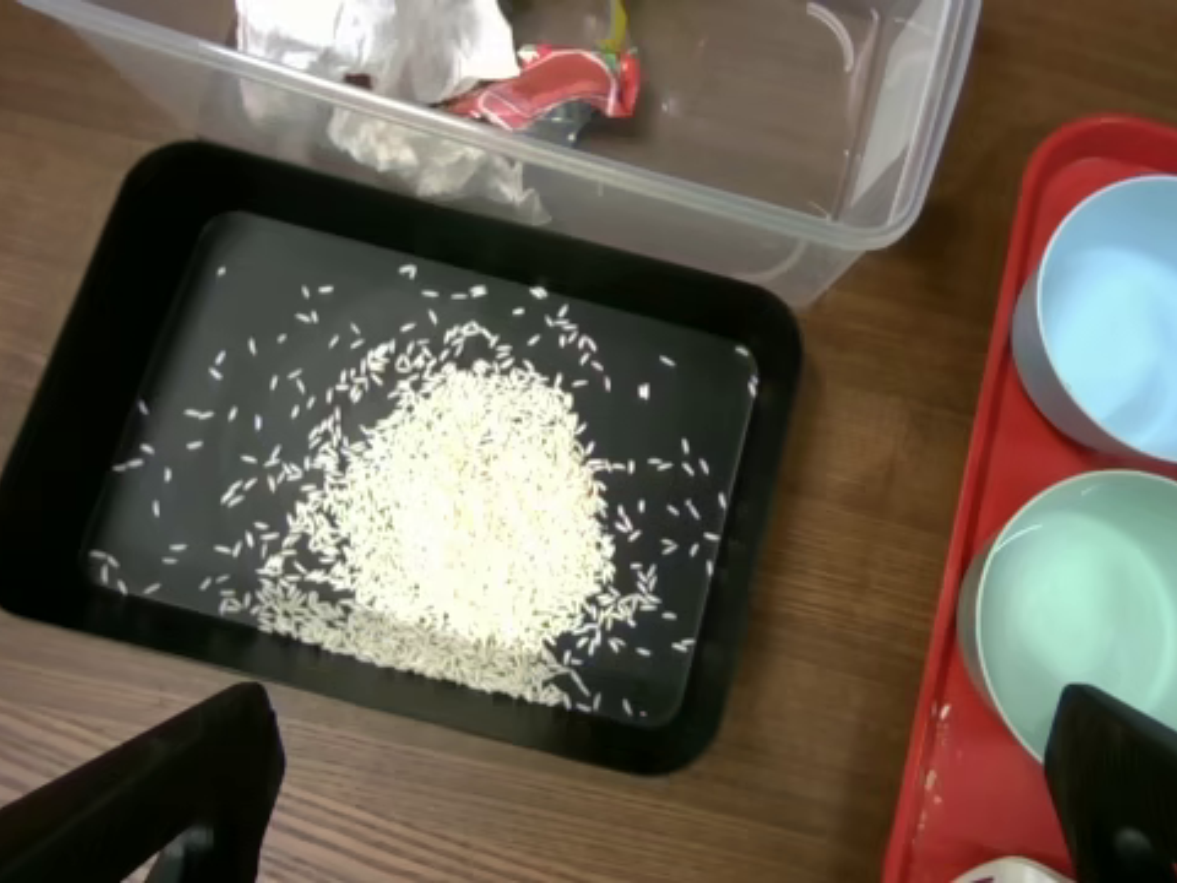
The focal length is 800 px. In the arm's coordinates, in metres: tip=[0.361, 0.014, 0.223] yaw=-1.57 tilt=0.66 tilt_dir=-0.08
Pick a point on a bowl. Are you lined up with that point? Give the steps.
Bowl: pixel (1168, 329)
Going straight down, the gripper lands at: (631, 640)
Error right in the image: about 0.242 m
Error up in the image: about 0.138 m
Image right, in the arm's axes = (cos(yaw), sin(yaw)) = (cos(-1.57), sin(-1.57)) = (0.001, -1.000)
Image up, in the arm's axes = (-sin(yaw), cos(yaw)) = (1.000, 0.001)
Move = error right * image right + error up * image up = 0.242 * (0.001, -1.000) + 0.138 * (1.000, 0.001) = (0.138, -0.242) m
New position = tip + move = (0.361, 0.014) + (0.138, -0.242) = (0.499, -0.228) m
Distance to move = sqrt(0.138^2 + (-0.242)^2) = 0.279 m
Lined up (within 0.02 m)? 0.279 >= 0.02, so no
